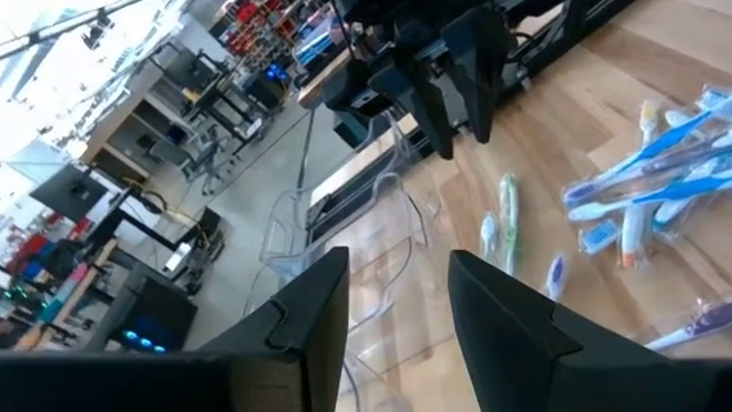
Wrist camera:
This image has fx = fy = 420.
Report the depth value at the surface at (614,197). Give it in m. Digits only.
0.35
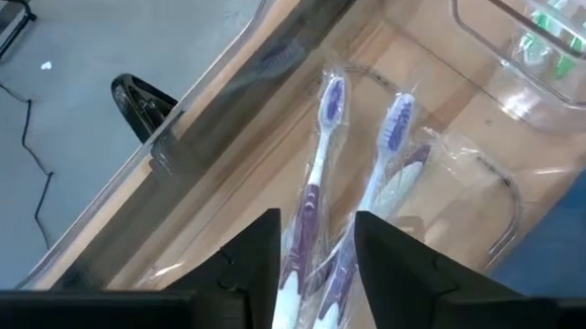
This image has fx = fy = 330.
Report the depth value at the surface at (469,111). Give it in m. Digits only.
0.19
